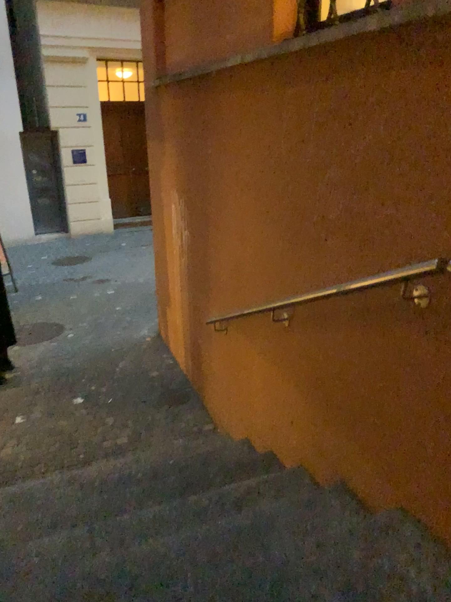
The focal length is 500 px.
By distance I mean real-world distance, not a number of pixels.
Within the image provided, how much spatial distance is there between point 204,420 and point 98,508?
1.52 m

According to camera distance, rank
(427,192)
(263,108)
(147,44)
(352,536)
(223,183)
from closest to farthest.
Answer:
(427,192) < (352,536) < (263,108) < (223,183) < (147,44)

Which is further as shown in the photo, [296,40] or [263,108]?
[263,108]

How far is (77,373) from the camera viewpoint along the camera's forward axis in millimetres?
4602

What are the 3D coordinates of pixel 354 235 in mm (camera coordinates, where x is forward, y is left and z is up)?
(1790, -468, 213)

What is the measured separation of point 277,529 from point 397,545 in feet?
1.50

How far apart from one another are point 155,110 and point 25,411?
2.77 m

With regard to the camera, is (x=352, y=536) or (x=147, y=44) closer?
(x=352, y=536)

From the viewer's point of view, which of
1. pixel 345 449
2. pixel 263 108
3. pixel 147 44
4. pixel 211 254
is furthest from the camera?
pixel 147 44

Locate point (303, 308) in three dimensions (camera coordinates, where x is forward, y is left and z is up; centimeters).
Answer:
(227, -36, -6)

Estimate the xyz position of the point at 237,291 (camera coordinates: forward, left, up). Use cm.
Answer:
(298, -8, 2)

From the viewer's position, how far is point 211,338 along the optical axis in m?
3.55

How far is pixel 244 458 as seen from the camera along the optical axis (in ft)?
9.43

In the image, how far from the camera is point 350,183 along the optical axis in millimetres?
1776

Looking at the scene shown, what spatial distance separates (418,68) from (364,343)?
3.00ft

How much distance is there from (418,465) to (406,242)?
72 cm

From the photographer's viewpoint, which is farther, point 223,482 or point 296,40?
point 223,482

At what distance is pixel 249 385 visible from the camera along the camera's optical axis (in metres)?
2.97

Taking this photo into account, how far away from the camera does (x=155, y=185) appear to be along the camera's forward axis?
456cm

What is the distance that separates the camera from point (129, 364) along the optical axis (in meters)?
4.77

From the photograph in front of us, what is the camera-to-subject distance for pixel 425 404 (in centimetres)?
155

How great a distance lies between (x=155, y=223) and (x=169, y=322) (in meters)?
0.96

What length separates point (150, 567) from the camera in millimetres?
1634
